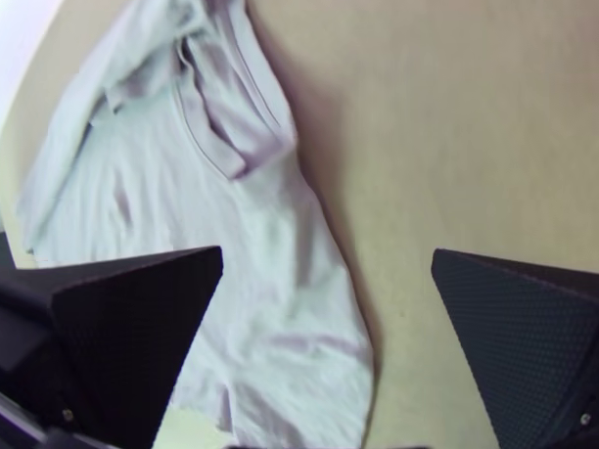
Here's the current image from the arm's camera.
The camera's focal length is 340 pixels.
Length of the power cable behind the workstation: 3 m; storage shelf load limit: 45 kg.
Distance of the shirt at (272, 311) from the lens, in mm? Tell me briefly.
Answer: Looks like 248 mm.
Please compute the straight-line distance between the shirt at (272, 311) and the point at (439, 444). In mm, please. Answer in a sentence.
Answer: That's roughly 181 mm.
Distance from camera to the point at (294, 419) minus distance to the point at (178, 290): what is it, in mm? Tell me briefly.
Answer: Looks like 191 mm.
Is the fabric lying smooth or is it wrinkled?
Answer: The fabric is wrinkled, with several visible creases and folds.
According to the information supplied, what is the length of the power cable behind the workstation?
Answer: 3 m
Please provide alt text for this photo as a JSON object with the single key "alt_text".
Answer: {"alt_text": "A pale, wrinkled piece of fabric lies on a tan surface, with two dark gripper fingers at the lower edges of the view."}
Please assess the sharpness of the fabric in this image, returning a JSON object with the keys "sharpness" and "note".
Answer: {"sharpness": "soft", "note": "The fabric appears slightly blurred, with little fine texture visible."}
